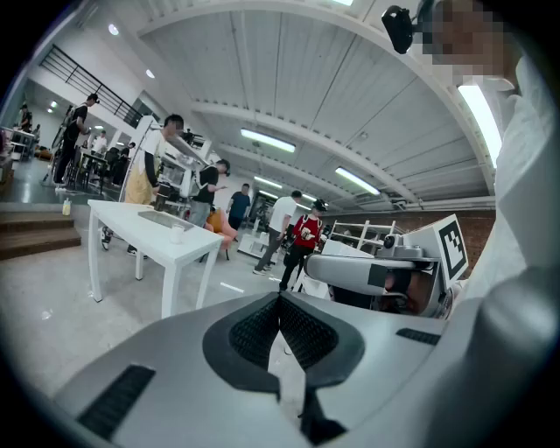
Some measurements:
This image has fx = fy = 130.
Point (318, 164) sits 3.45 metres from the camera.
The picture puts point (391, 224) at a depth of 3.29 metres.
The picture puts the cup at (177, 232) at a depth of 0.53 metres.
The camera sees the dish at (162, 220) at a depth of 0.72 metres.
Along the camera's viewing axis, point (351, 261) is 0.11 metres out.
